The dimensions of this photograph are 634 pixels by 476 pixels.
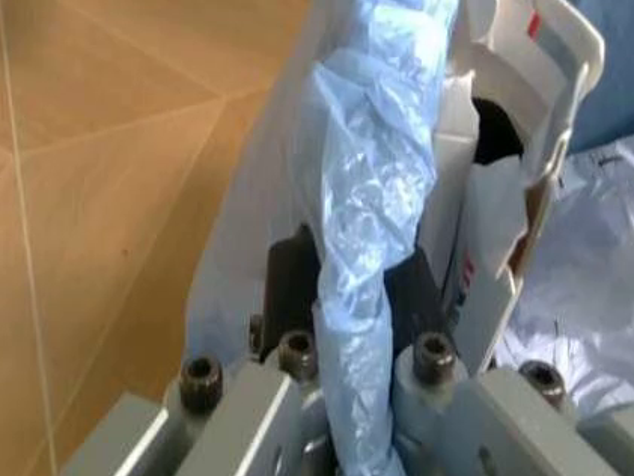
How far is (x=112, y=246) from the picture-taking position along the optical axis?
16.87 inches

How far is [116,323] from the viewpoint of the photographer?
1.334ft

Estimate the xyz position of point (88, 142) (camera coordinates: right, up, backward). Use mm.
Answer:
(-221, 69, -460)

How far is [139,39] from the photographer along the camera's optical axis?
513 mm

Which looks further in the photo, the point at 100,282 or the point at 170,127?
the point at 170,127

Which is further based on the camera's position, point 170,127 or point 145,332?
point 170,127

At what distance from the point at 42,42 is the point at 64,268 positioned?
0.198m

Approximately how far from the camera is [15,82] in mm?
468

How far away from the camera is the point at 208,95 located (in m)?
0.505

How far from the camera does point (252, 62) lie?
0.531m

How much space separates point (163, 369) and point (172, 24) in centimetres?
29.0

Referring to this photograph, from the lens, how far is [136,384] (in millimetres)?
393

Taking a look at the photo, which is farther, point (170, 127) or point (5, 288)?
point (170, 127)

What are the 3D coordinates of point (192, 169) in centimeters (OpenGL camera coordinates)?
(-12.2, 5.0, -47.1)

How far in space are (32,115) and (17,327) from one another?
0.534ft

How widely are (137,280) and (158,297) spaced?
2.2 cm

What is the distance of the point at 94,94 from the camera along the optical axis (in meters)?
0.480
